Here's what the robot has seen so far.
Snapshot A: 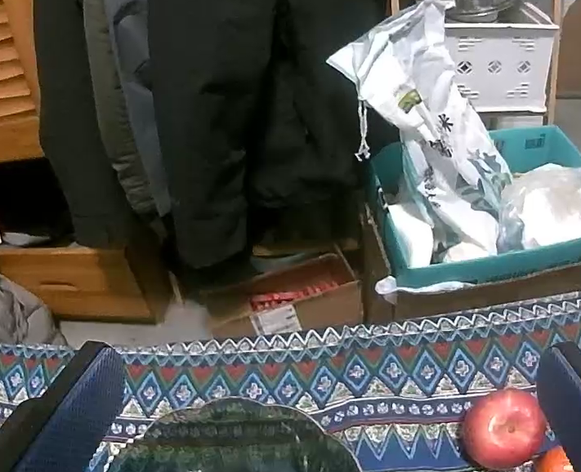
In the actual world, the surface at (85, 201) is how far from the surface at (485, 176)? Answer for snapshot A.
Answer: 58.2 centimeters
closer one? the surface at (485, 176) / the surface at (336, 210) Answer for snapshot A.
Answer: The surface at (485, 176)
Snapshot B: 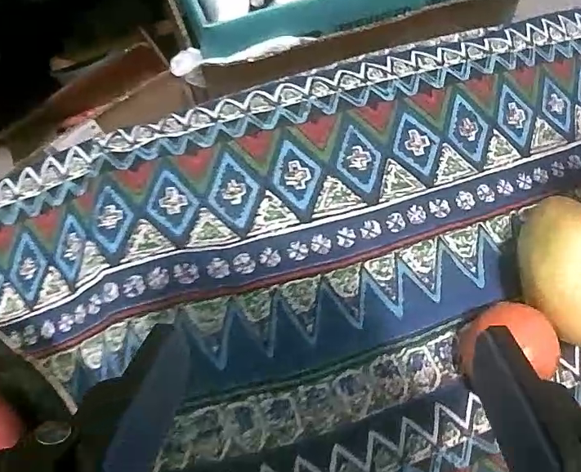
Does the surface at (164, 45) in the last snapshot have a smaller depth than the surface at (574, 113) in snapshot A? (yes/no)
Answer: Yes
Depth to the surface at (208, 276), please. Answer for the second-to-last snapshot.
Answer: 97.5 centimeters
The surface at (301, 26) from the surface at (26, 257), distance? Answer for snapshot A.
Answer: 71.6 centimeters
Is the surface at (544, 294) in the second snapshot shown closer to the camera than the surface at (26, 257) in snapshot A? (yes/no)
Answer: Yes
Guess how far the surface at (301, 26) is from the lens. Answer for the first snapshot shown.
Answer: 59.0 centimeters
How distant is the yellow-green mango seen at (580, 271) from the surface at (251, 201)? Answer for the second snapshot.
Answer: 17.0 centimeters
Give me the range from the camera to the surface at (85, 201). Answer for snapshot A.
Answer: 69.8 centimeters
